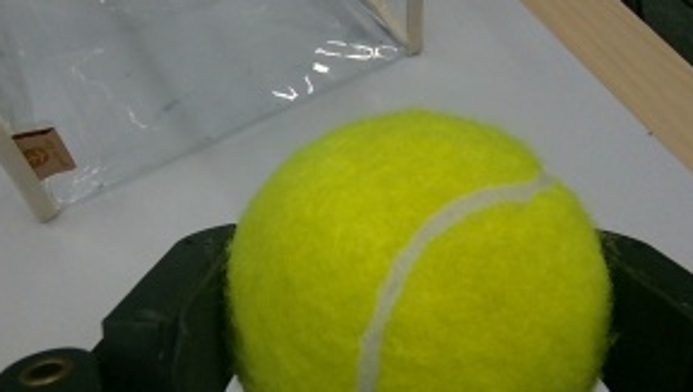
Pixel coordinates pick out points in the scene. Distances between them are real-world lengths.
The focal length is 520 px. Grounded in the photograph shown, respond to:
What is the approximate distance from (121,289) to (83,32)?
7.18 inches

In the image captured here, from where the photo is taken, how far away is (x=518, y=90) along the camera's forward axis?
1.122 ft

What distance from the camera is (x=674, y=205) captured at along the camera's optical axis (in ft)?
1.000

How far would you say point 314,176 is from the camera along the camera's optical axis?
0.079 meters

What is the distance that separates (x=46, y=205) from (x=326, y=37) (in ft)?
0.647

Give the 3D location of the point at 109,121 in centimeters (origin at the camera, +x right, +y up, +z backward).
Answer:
(-13.9, 4.3, -31.4)

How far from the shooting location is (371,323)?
0.222ft

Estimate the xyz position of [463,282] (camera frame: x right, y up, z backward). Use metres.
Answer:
(0.016, -0.012, -0.069)

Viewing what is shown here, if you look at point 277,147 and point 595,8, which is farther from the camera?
point 595,8

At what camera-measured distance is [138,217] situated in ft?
0.931

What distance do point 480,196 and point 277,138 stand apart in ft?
0.820

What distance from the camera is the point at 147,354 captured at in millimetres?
66

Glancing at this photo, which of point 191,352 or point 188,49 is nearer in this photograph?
point 191,352

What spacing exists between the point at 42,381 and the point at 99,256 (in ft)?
0.749

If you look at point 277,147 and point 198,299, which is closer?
point 198,299

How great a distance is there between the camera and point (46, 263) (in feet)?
0.882

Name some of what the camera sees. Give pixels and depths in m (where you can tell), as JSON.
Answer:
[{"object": "yellow tennis ball", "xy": [419, 304], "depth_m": 0.068}, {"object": "clear plastic bag", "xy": [155, 39]}]

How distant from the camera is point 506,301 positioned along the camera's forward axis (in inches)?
2.74
